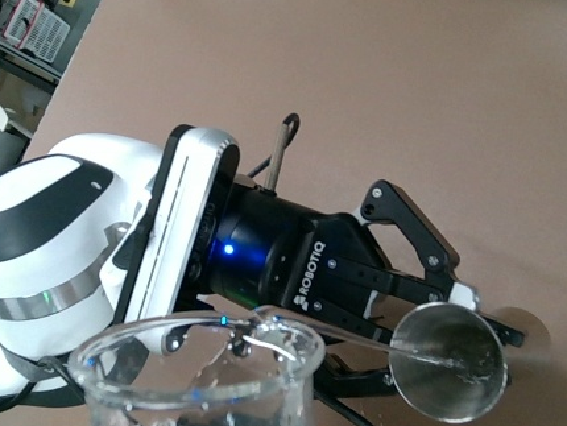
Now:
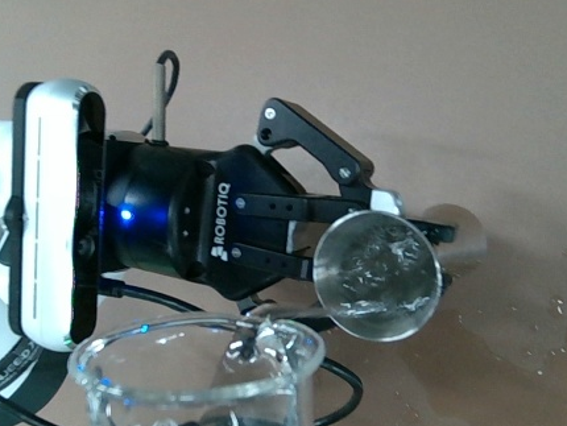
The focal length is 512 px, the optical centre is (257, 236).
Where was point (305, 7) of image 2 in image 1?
[438, 116]
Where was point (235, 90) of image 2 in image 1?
[351, 170]
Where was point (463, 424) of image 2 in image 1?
out of view
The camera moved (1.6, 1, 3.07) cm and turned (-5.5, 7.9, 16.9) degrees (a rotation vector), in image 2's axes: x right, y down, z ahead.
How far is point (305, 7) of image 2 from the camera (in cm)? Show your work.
Match in image 1: (438, 116)
Lens distortion: small
With the camera's turn undone = (438, 116) rotated by (5.5, -7.9, -16.9) degrees = (318, 31)
Parallax in y = 31 - 7 = 24 px
Pixels from centre = 31 - 236 = -205 px
Depth = (focal length × move down - pixels from centre × move ahead) / parallax = (512 × 1 - (-205) × 3.07) / 24 = (512 - (-629.35)) / 24 = 1141.35 / 24 = 47.6 cm
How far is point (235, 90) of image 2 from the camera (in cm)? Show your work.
Match in image 1: (351, 170)
Lens distortion: small
With the camera's turn undone = (351, 170) rotated by (5.5, -7.9, -16.9) degrees = (251, 107)
Parallax in y = 107 - 90 = 17 px
Pixels from centre = 107 - 236 = -129 px
Depth = (focal length × move down - pixels from centre × move ahead) / parallax = (512 × 1 - (-129) × 3.07) / 17 = (512 - (-396.03)) / 17 = 908.03 / 17 = 53.4 cm
